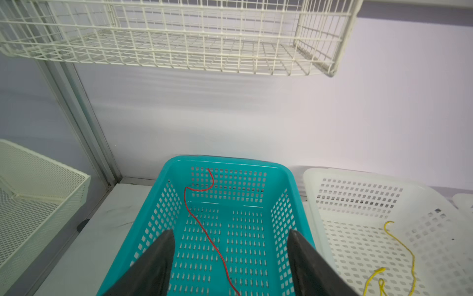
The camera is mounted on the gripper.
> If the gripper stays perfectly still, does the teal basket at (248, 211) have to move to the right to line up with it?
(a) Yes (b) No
(b)
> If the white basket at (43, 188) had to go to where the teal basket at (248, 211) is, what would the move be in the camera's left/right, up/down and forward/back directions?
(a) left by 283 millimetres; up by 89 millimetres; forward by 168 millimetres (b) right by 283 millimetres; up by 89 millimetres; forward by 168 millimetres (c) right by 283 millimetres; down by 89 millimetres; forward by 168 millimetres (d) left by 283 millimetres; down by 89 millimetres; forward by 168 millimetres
(c)
